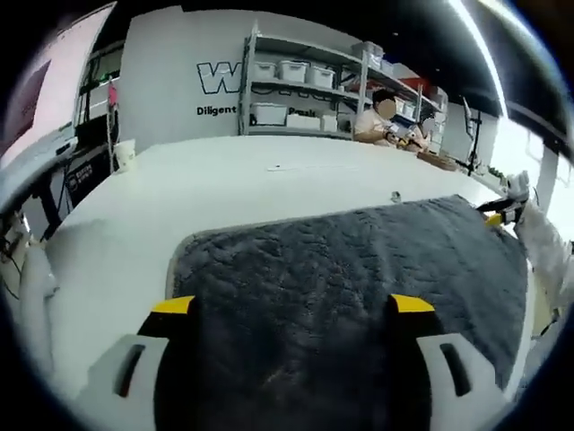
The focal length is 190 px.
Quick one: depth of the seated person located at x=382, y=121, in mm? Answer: 1459mm or so.
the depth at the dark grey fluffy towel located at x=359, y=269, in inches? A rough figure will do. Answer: I'd estimate 6in.
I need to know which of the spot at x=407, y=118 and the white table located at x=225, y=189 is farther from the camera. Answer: The spot at x=407, y=118.
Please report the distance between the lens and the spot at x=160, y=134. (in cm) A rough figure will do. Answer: Maybe 188cm.
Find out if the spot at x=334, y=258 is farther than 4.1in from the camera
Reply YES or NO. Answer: YES
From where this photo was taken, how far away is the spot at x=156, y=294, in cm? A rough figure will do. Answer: Its depth is about 11cm.
